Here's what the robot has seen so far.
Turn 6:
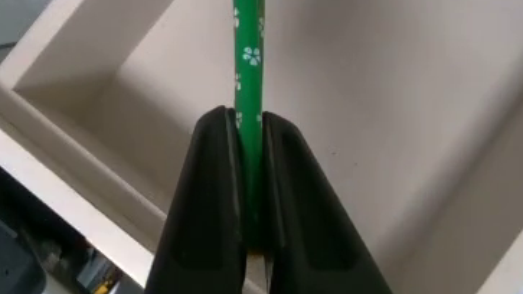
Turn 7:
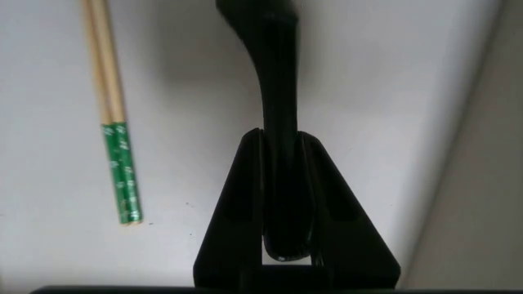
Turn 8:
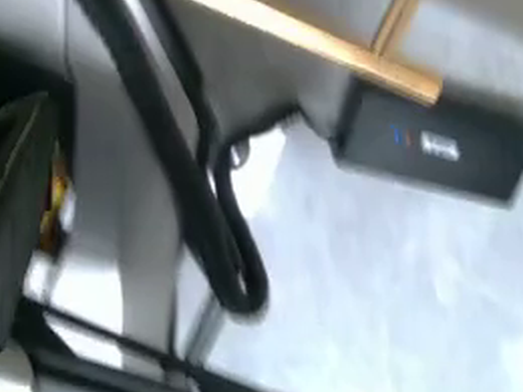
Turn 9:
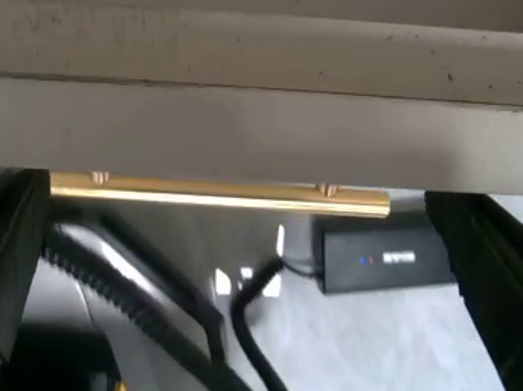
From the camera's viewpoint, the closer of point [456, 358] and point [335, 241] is point [335, 241].
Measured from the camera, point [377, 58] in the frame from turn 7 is 0.183 m away.
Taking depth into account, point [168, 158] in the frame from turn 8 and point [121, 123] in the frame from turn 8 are 0.041 m apart.
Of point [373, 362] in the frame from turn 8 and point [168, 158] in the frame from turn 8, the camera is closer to point [168, 158] in the frame from turn 8.
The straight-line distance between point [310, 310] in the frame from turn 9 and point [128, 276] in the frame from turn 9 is 0.371 m.
